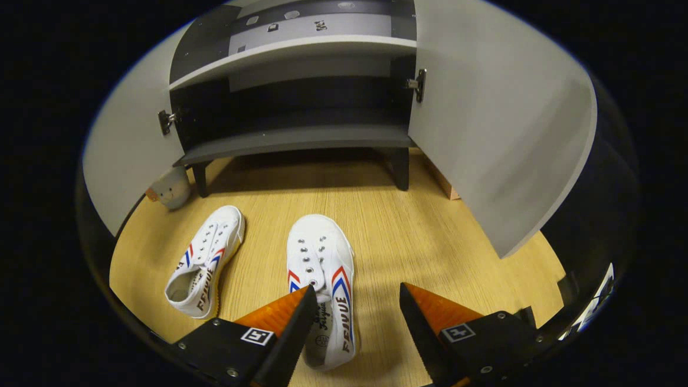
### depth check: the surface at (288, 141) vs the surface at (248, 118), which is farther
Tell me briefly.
The surface at (248, 118) sits farther back.

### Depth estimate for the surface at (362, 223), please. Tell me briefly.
Estimated at 307 mm.

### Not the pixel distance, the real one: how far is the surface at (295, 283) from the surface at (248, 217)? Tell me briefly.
Just about 208 mm.

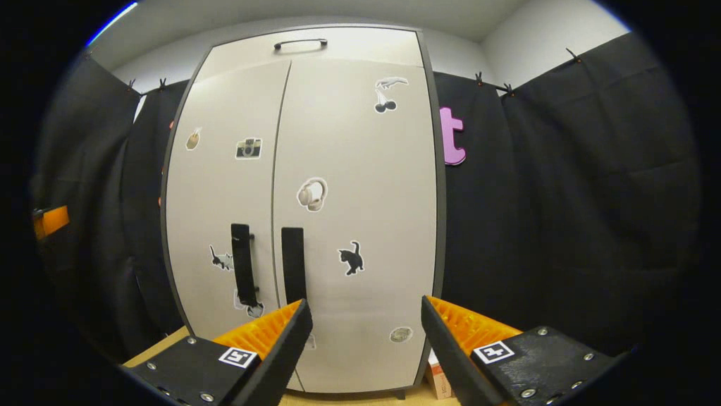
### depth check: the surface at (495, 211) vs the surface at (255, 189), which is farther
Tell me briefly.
The surface at (495, 211) sits farther back.

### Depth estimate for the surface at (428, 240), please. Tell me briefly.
Estimated at 408 mm.

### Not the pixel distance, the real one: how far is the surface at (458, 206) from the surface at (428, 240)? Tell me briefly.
Just about 623 mm.

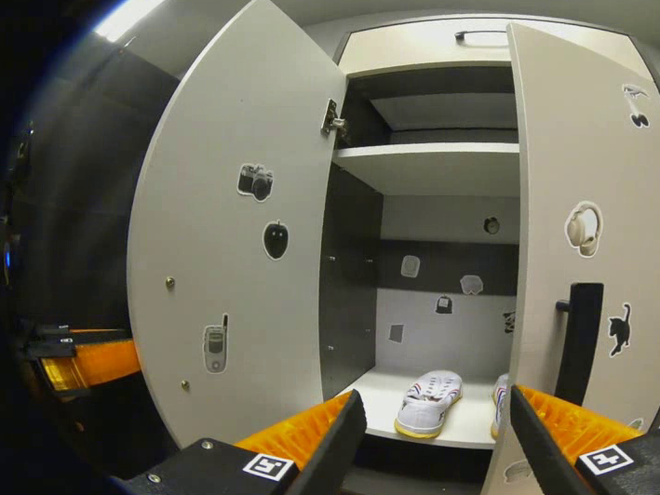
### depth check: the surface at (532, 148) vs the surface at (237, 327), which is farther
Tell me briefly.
The surface at (237, 327) sits farther back.

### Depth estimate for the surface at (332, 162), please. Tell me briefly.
Estimated at 533 mm.

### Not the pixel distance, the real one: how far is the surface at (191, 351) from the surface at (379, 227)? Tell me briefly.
Just about 593 mm.

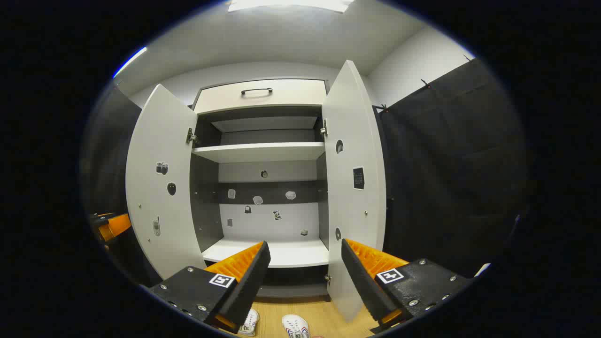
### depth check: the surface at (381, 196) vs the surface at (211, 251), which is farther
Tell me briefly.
The surface at (211, 251) sits farther back.

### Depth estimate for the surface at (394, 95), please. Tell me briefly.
Estimated at 1478 mm.

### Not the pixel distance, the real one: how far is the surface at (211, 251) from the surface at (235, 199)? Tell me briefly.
Just about 365 mm.

